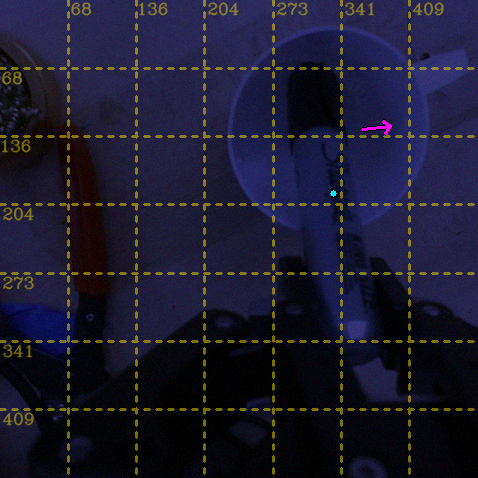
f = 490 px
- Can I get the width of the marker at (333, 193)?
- Around 2.0 centimeters
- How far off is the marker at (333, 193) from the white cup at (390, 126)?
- Around 4.6 centimeters
